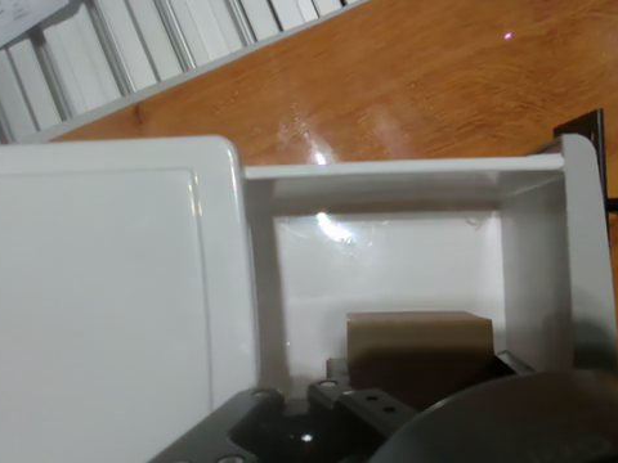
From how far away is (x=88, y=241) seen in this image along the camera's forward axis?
192 mm

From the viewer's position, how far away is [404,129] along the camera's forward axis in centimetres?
39.2

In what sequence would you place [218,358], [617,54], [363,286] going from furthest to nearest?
1. [617,54]
2. [363,286]
3. [218,358]

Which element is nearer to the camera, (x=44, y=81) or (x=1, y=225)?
(x=1, y=225)

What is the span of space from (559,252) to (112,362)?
0.158 meters

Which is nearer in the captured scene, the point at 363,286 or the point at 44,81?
the point at 363,286

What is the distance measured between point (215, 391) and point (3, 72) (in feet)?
1.085

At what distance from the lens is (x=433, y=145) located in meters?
0.390

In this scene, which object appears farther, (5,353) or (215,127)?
(215,127)

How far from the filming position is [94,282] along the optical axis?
0.191m

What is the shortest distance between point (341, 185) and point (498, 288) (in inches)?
4.23

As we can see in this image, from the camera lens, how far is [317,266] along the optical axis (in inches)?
11.23

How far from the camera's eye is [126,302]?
19.1cm

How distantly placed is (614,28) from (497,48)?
7.8 centimetres

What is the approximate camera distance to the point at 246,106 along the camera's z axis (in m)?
0.398

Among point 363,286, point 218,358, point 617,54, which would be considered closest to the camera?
point 218,358

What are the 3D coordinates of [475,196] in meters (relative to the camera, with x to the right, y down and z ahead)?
(0.077, -0.016, 0.267)

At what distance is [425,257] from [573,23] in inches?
8.66

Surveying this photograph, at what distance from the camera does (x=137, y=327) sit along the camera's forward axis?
0.190m

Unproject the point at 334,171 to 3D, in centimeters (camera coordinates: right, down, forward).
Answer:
(0.9, -2.1, 20.2)

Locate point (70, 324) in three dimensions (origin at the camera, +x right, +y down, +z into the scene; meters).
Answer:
(-0.077, 0.030, 0.191)

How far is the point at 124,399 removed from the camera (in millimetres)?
189

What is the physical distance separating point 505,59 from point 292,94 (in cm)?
14.4
